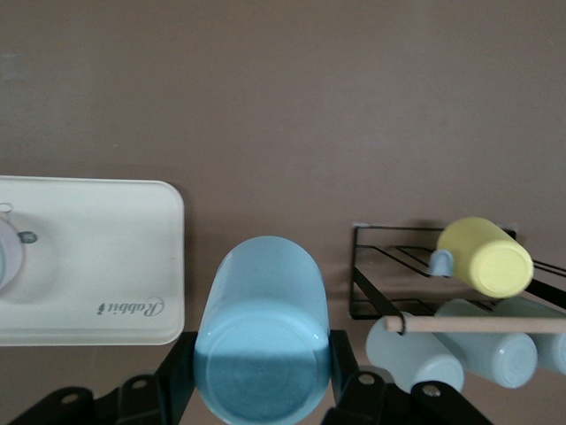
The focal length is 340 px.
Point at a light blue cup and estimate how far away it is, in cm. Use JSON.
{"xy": [262, 351], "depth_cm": 12.8}
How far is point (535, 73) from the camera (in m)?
0.460
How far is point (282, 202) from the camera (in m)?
0.458
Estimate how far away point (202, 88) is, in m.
0.431
